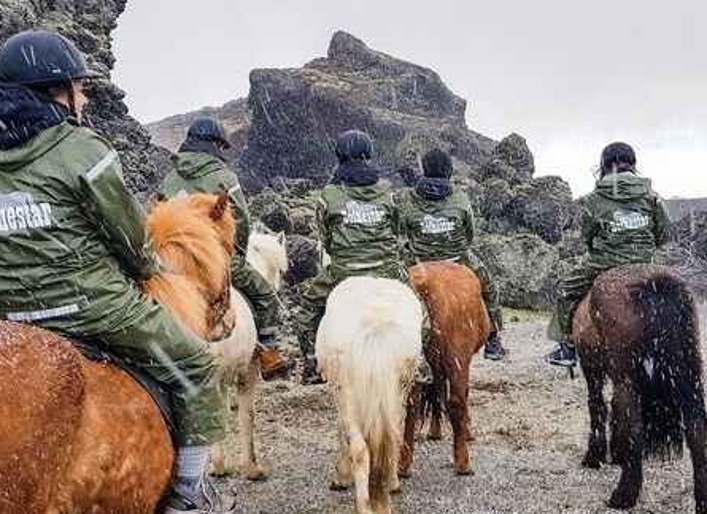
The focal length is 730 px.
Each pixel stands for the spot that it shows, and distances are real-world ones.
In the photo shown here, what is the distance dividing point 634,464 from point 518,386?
4.60 meters

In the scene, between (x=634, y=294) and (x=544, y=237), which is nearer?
(x=634, y=294)

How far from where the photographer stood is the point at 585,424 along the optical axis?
8218 mm

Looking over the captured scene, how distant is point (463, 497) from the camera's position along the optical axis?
19.9ft

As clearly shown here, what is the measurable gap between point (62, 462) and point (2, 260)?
0.81m

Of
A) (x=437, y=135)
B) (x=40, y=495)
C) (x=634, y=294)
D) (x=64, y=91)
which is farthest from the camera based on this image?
(x=437, y=135)

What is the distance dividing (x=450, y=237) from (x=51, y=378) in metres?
5.34

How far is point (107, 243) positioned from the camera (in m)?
2.91

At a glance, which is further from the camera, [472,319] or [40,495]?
[472,319]

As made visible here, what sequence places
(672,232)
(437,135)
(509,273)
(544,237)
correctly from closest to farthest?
(672,232) < (509,273) < (544,237) < (437,135)

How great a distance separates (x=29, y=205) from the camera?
2.66m

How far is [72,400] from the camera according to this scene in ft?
8.17

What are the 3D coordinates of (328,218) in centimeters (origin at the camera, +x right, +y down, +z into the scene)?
(-23, -35, 653)

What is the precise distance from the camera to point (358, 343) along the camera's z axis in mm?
5194

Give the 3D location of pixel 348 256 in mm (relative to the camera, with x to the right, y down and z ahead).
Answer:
(-40, -9, 6337)

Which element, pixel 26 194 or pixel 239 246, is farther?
pixel 239 246

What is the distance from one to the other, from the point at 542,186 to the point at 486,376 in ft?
42.6

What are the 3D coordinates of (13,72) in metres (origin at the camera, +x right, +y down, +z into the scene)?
(-1.31, -0.71, 2.81)

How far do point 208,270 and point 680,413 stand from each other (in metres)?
3.91

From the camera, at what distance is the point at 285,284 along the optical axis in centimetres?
1601

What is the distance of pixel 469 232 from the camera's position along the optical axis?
745 centimetres

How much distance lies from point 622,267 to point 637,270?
8.7 inches

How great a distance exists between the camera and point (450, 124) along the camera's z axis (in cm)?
4362
